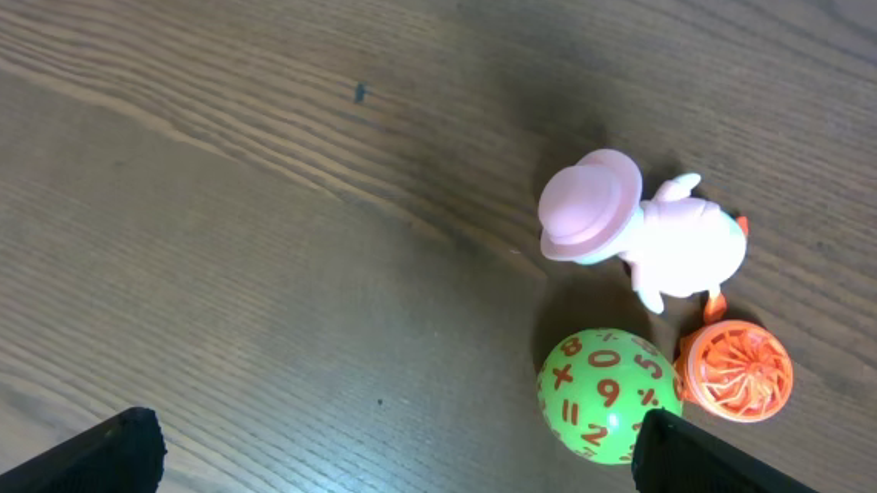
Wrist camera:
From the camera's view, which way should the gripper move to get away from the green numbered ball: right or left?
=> left
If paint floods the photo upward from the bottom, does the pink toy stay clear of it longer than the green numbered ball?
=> yes
